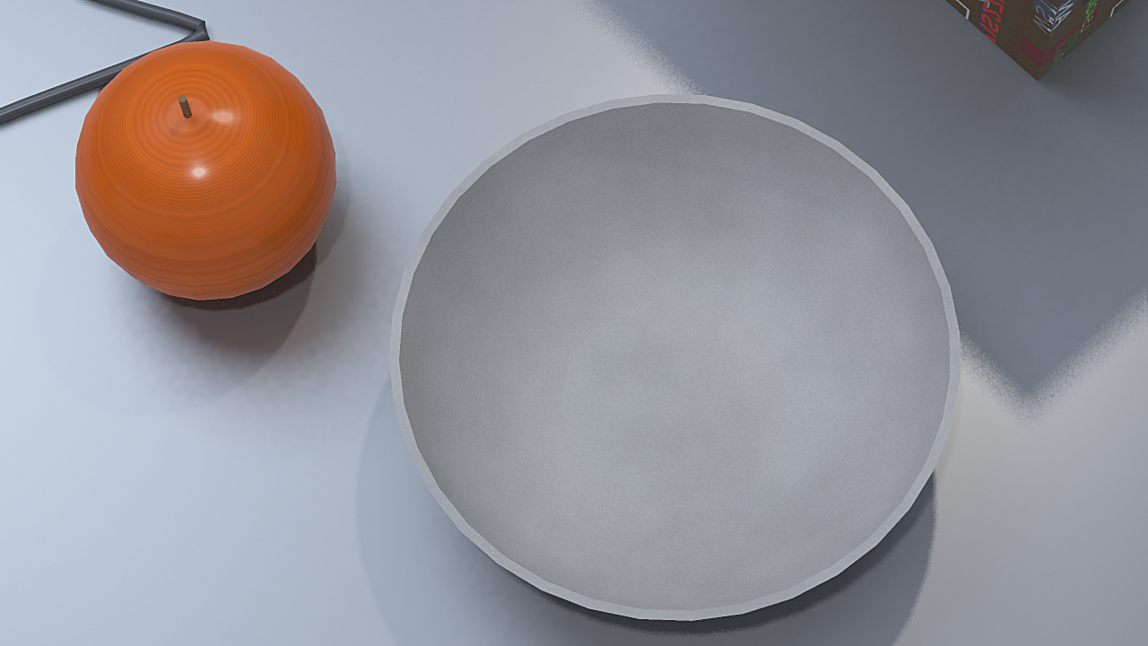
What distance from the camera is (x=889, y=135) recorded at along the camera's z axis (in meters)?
0.883

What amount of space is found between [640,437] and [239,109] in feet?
0.522

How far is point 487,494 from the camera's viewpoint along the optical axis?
81.4 centimetres

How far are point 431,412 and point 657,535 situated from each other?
79mm

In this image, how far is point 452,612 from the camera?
0.822m

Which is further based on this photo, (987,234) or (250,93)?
(987,234)

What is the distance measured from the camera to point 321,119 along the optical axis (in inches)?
32.93

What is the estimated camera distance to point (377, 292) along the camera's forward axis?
865 mm

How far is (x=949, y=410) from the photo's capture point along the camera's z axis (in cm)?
79.3

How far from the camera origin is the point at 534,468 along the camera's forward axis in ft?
2.731

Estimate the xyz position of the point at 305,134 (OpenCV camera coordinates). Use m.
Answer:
(-0.082, -0.057, 0.822)

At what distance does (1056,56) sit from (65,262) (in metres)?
0.328

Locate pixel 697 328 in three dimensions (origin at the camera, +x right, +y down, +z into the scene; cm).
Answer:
(3.9, 0.2, 85.3)

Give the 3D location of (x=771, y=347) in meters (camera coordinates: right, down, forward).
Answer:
(0.062, 0.008, 0.849)

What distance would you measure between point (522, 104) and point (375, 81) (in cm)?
5.0

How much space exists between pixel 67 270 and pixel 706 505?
0.220 meters

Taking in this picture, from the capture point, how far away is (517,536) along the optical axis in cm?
80.6

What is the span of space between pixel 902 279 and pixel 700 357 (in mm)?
69

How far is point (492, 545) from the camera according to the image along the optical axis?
78.0 cm
